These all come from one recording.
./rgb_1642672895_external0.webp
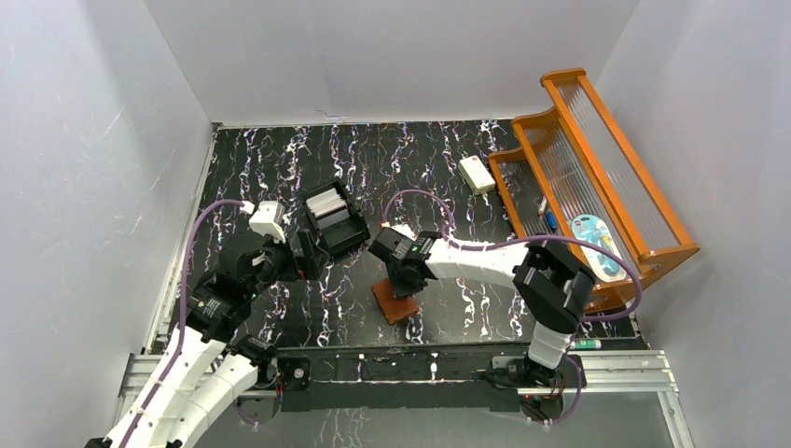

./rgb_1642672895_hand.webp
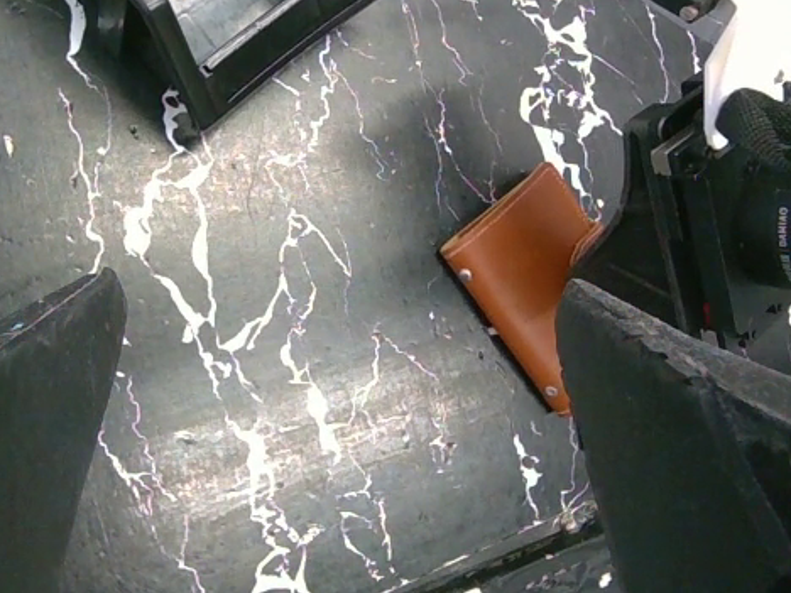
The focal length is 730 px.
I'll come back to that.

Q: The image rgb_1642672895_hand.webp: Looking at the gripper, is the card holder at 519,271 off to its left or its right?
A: Right.
